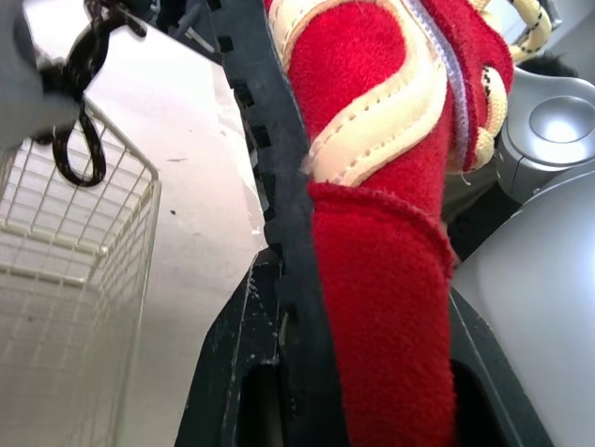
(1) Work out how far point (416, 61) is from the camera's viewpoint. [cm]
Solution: 6.4cm
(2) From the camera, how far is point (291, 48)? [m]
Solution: 0.073m
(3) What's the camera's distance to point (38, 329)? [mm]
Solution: 223mm
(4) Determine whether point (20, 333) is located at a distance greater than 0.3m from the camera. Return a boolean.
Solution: False
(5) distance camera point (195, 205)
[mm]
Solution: 398mm
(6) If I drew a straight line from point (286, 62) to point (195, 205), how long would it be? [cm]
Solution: 34.2cm
